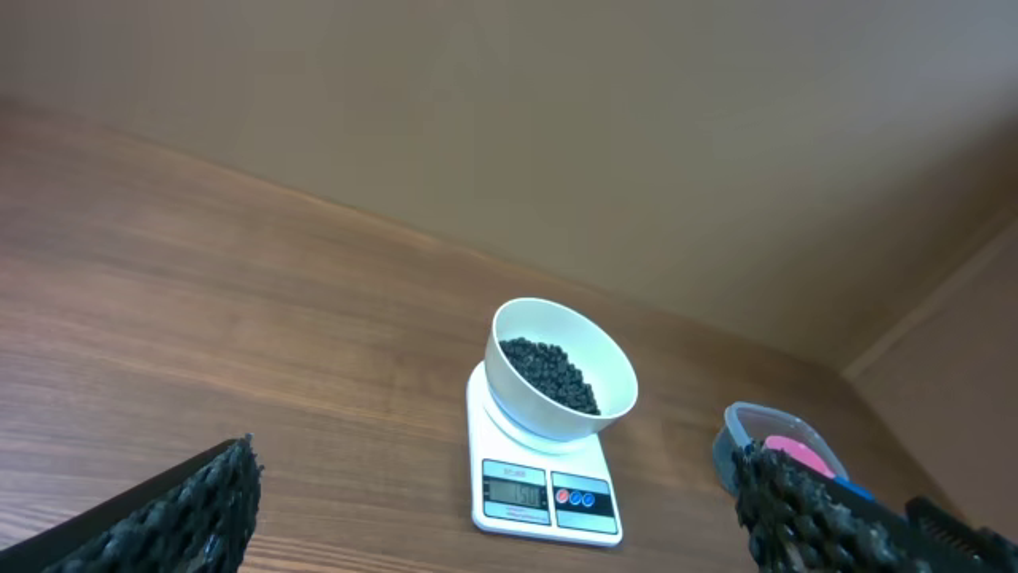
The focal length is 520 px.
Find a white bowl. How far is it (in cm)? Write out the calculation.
Position in the image: (535, 319)
Endpoints: (496, 313), (606, 424)
Size in the image = sqrt((606 - 496)^2 + (424 - 313)^2) = 156 px
Physical size ≈ 15.8 cm
Depth = focal length * physical size / size in the image = 520 * 15.8 / 156 = 52.7 cm
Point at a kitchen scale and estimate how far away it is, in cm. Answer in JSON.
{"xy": [543, 492], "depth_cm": 48.5}
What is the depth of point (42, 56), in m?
0.614
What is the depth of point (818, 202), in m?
0.831
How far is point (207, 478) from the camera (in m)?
0.080
